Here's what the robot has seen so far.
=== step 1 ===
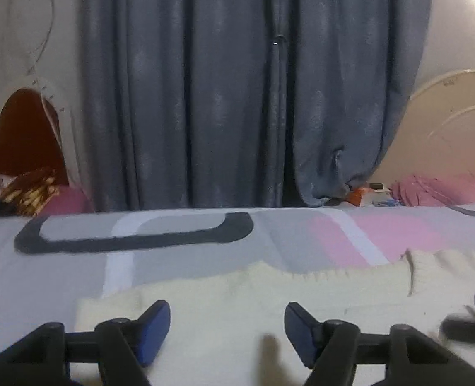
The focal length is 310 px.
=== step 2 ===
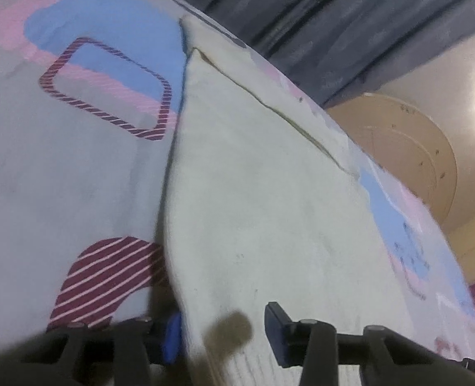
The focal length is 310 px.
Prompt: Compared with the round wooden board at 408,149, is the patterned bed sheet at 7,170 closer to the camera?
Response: yes

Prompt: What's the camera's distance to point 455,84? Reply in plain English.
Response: From the lens, point 455,84 is about 1481 mm away.

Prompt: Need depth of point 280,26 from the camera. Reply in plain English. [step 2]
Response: The camera sees point 280,26 at a depth of 1313 mm.

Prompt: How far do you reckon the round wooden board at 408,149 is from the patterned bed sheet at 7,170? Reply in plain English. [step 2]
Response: The vector from the round wooden board at 408,149 to the patterned bed sheet at 7,170 has a length of 2117 mm.

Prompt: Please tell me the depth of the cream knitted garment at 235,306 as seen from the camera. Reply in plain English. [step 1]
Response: The cream knitted garment at 235,306 is at a depth of 199 mm.

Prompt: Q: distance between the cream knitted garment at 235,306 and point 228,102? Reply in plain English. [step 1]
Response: The real-world distance between the cream knitted garment at 235,306 and point 228,102 is approximately 979 mm.

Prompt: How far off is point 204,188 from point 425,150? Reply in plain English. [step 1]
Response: Taking depth into account, point 425,150 and point 204,188 are 1036 mm apart.

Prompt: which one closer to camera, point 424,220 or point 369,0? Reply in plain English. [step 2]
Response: The nearer to the camera, of point 424,220 and point 369,0, is point 424,220.

